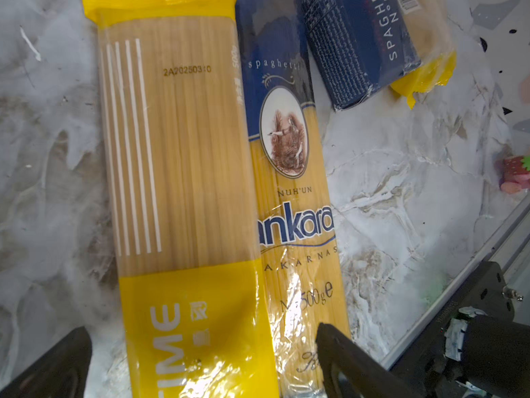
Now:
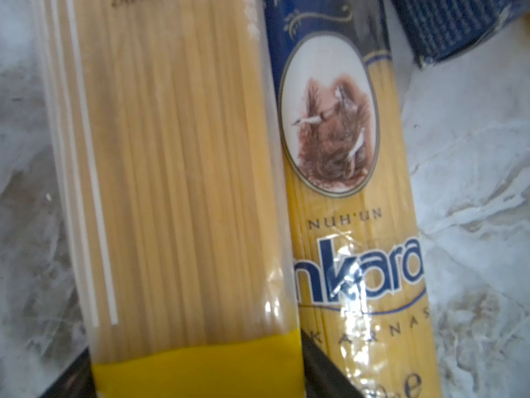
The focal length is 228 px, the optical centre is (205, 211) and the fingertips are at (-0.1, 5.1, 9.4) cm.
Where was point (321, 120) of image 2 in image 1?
[282, 134]
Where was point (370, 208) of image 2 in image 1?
[306, 186]
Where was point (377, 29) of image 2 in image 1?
[307, 90]
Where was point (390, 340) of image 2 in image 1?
[317, 261]
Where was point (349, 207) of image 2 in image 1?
[297, 184]
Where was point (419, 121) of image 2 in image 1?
[334, 143]
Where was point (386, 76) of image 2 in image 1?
[312, 116]
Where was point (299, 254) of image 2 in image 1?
[273, 212]
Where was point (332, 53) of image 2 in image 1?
[286, 99]
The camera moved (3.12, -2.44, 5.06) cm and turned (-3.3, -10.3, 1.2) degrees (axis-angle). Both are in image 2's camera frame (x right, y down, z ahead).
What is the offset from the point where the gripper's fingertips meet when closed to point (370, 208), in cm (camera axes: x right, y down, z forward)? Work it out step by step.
Match in image 1: (306, 186)
Lens distortion: small, but non-square pixels can throw off triangulation
Depth by eye ≈ 8.7 cm
Right of the camera = (x − centre x) × depth / focal length = (370 − 205) × 8.7 / 228 = 6.3 cm
Down from the camera = (y − centre y) × depth / focal length = (208 − 211) × 8.7 / 228 = -0.1 cm
Offset = (right, down, depth) − fingertips = (6.3, -0.1, 8.7) − (-0.1, 5.1, 9.4) = (6.4, -5.2, -0.7) cm
Between the fingers? no
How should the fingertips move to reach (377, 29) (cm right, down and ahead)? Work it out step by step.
Match in image 1: (307, 90)
Lens distortion: small, but non-square pixels can throw off triangulation
Depth by eye ≈ 9.0 cm
Right of the camera ≈ 6.8 cm
Down from the camera ≈ -6.7 cm
Offset = (right, down, depth) − fingertips = (6.8, -6.7, 9.0) − (-0.1, 5.1, 9.4) = (6.9, -11.8, -0.4) cm
Between the fingers? no
